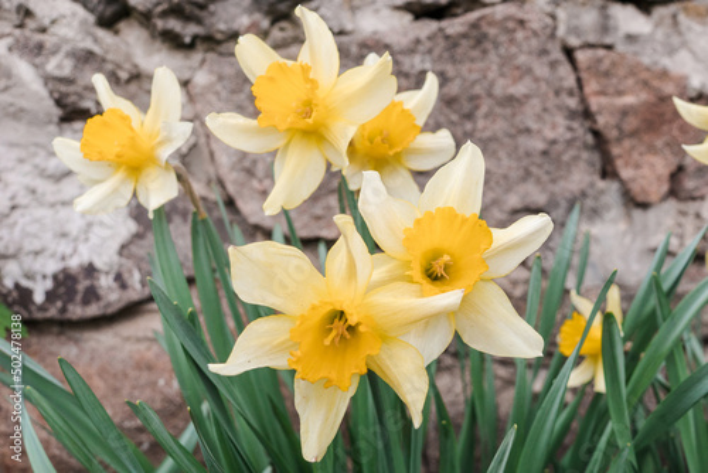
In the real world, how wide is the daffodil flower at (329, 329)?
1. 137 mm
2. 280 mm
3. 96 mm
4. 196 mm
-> 3. 96 mm
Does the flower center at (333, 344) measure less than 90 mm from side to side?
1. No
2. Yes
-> 2. Yes
